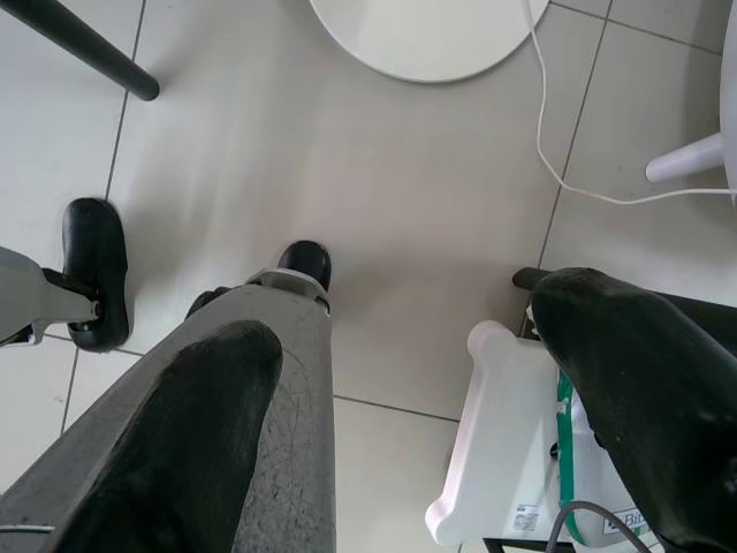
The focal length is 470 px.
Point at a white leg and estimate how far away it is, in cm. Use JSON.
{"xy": [699, 156], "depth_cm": 50.0}
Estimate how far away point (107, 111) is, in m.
0.576
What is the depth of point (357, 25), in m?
0.565
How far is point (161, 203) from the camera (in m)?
0.591
